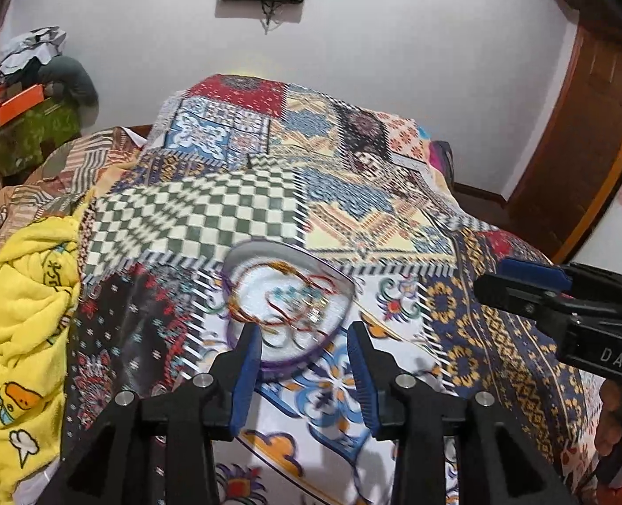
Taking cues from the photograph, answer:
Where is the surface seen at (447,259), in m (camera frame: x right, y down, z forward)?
(0.149, 0.006, 0.269)

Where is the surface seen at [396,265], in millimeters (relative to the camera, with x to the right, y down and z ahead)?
(83, 12, 251)

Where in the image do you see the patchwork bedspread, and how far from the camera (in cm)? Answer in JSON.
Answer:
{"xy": [348, 189], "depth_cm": 31.2}

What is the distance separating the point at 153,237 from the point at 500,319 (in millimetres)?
374

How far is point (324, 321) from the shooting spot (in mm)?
177

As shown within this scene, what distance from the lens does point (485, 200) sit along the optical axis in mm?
1882

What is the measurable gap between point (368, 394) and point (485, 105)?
1.96 metres

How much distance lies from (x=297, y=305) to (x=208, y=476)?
0.15 metres

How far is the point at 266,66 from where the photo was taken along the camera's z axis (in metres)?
1.12

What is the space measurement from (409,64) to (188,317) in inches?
62.26

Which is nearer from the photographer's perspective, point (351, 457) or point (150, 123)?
point (351, 457)

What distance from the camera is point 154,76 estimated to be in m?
1.02

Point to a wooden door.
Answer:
[590,145]

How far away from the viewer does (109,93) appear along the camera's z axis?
98.8cm

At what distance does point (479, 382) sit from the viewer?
0.635 feet

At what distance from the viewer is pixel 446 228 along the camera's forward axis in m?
0.32

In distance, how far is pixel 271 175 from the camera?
30.4 centimetres

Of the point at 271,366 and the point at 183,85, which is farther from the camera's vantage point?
the point at 183,85

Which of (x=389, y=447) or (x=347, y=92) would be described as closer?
(x=389, y=447)

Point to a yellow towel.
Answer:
[26,321]
